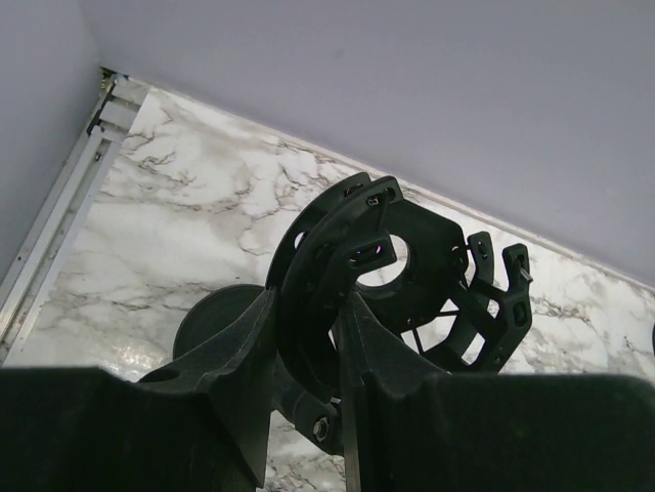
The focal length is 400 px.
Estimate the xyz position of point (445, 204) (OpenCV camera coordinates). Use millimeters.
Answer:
(139, -56, 483)

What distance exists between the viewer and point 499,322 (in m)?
0.16

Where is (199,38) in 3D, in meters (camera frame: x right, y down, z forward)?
(-0.113, -0.183, 0.343)

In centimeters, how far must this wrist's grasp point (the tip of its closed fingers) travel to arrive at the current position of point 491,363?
7.7

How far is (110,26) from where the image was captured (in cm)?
34.9

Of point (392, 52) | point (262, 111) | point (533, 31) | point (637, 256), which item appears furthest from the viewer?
point (637, 256)

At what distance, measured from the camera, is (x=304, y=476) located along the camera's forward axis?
35.5 centimetres

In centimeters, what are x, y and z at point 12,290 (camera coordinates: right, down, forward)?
(-26.2, 3.3, 32.8)

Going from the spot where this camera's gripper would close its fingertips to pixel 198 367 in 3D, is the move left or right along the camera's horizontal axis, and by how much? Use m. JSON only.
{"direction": "left", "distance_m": 0.020}

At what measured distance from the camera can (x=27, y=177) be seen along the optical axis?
33.0 cm

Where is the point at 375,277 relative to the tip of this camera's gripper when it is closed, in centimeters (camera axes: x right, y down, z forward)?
(5.3, 0.9, 27.0)

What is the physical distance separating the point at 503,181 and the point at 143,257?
374 millimetres

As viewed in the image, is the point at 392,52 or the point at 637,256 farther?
the point at 637,256

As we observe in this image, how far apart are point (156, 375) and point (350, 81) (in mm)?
331

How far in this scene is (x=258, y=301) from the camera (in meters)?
0.13

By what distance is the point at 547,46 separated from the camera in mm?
277

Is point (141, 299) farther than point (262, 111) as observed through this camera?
No

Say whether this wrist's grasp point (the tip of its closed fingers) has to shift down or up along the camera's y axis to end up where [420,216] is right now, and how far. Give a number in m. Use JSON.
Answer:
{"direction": "up", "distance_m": 0.034}

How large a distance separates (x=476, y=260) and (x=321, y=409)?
0.09 metres

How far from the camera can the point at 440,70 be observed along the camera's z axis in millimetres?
318

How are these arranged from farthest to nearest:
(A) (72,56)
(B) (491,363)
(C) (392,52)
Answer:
1. (A) (72,56)
2. (C) (392,52)
3. (B) (491,363)

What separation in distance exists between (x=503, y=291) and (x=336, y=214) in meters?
0.08

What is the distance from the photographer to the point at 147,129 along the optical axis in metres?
0.39

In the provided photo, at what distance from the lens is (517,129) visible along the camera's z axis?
360 mm

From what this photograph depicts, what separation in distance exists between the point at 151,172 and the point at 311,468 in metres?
0.31

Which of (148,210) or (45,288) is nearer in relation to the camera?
(45,288)

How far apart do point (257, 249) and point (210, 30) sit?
0.638ft
